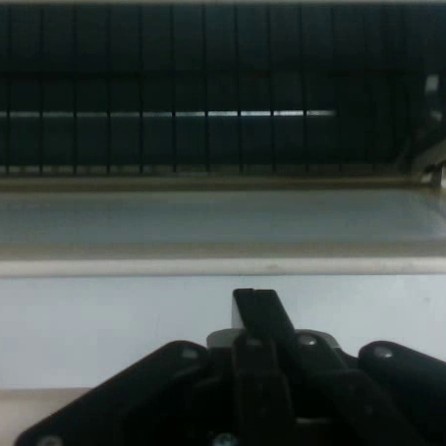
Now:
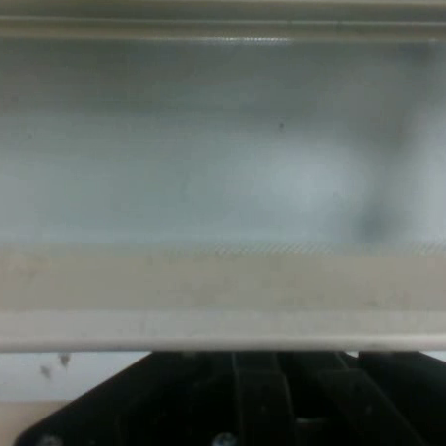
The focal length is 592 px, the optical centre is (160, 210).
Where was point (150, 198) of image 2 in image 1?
[132, 324]
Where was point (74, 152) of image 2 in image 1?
[70, 286]
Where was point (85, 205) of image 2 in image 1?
[80, 331]
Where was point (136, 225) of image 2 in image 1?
[120, 346]
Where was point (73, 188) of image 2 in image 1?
[70, 316]
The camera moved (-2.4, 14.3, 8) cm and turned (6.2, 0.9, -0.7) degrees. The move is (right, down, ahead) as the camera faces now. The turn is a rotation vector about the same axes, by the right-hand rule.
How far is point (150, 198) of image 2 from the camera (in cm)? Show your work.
Same point in image 1: (132, 324)
Lens distortion: small
With the camera's turn undone = (132, 324) rotated by (-6.2, -0.9, 0.7) degrees = (120, 392)
Shift in y = 392 - 198 = 194 px
Pixels from centre = 392 - 210 = 182 px
Depth = (focal length · move down - pixels from centre · move ahead) / shift = (592 · 14.3 - 182 · 8) / 194 = (8465.6 - 1456) / 194 = 7009.6 / 194 = 36.1 cm
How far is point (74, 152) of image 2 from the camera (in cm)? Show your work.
Same point in image 1: (70, 286)
Lens distortion: small
With the camera's turn undone = (70, 286) rotated by (-6.2, -0.9, 0.7) degrees = (57, 351)
Shift in y = 351 - 152 = 199 px
Pixels from centre = 351 - 210 = 141 px
Depth = (focal length · move down - pixels from centre · move ahead) / shift = (592 · 14.3 - 141 · 8) / 199 = (8465.6 - 1128) / 199 = 7337.6 / 199 = 36.9 cm
